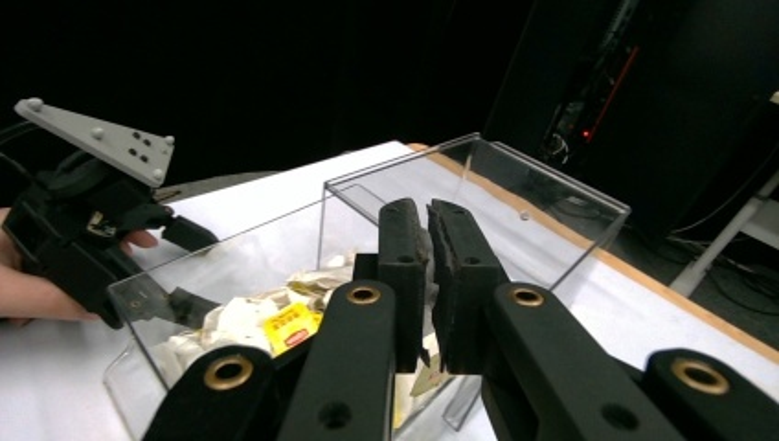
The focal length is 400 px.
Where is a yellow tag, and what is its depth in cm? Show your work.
Pixel: (291, 326)
Edge pixels: (269, 339), (313, 312)
Apparent size = √((313 - 269)² + (339 - 312)²) = 52 px
Physical size ≈ 2.9 cm
Depth = focal length · physical size / apparent size = 400 · 2.9 / 52 = 22.3 cm
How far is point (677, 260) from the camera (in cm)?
160.9
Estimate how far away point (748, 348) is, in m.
0.361
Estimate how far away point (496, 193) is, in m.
0.388
